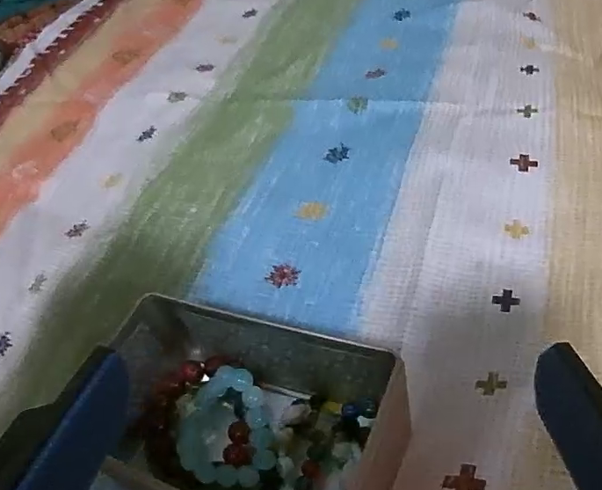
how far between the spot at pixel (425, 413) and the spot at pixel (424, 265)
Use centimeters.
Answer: 10.0 cm
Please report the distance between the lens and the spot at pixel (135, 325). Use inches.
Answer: 10.8 in
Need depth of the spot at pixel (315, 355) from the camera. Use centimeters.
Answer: 25.2 cm
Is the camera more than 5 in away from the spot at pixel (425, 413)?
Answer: yes
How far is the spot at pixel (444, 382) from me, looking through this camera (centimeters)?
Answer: 27.5 cm
